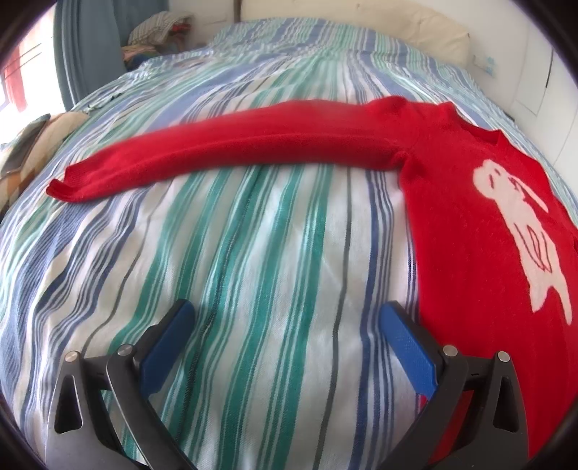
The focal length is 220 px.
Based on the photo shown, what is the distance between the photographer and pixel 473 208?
123 millimetres

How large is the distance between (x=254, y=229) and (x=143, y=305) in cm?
6.7

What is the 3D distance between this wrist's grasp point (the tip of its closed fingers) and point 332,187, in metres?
0.072

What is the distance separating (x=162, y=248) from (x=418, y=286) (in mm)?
131

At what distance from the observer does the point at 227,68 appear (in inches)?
14.60

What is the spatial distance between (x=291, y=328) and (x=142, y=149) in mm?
183

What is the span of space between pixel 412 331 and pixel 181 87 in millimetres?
445

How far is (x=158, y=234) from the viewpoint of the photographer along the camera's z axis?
110 millimetres

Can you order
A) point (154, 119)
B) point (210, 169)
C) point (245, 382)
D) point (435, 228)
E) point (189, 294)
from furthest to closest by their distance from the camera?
point (154, 119), point (210, 169), point (435, 228), point (189, 294), point (245, 382)

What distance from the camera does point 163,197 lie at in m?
0.126

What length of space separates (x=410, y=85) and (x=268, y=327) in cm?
55.6

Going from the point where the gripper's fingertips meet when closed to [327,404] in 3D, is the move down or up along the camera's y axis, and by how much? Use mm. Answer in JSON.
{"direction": "down", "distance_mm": 26}

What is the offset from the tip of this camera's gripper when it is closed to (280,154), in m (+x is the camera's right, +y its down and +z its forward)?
(-0.003, -0.091, 0.011)

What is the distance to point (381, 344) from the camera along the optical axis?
79 mm

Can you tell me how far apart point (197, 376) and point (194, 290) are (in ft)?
0.124

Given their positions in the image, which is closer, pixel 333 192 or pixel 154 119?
pixel 333 192

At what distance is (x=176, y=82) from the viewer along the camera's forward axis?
322mm

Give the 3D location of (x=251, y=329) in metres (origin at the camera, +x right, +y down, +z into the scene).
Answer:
(-0.013, 0.035, 0.082)

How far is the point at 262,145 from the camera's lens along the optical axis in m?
0.141

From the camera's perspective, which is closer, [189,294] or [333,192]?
[189,294]

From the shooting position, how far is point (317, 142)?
0.474 ft

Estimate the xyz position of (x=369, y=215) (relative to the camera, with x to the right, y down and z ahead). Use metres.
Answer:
(0.047, -0.013, 0.119)

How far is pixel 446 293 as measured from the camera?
0.294 ft

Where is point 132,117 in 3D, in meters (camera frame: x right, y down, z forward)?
(-0.222, -0.176, 0.231)

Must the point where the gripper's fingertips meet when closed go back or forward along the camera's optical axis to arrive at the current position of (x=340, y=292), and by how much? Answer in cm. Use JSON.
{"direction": "back", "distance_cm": 3.8}

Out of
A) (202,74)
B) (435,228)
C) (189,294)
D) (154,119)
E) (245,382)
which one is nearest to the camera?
(245,382)

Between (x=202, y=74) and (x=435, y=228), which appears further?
(x=202, y=74)
